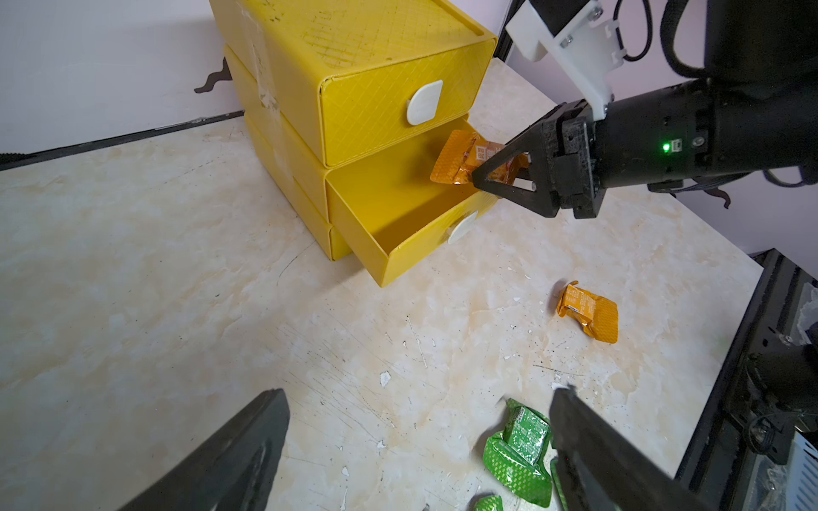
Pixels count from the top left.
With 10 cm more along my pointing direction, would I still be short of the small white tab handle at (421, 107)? Yes
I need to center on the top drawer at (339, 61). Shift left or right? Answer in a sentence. Relative to the gripper, the top drawer is on the left.
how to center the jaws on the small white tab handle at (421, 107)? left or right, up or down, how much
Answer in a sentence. The in-plane displacement between the gripper axis and the small white tab handle at (421, 107) amounts to 0.8 cm to the right and 7.5 cm up.
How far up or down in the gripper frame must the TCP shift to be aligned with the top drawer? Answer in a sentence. According to the wrist camera, the top drawer sits relative to the claw's center line at 10.4 cm up.
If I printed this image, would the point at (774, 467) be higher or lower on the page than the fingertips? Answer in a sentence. The point at (774, 467) is lower in the image.
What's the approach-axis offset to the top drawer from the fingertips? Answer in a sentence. The fingertips would draw even with the top drawer after a forward move of 16.3 cm.
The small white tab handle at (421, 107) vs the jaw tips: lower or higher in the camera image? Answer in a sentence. In the camera image, the small white tab handle at (421, 107) appears higher than the jaw tips.
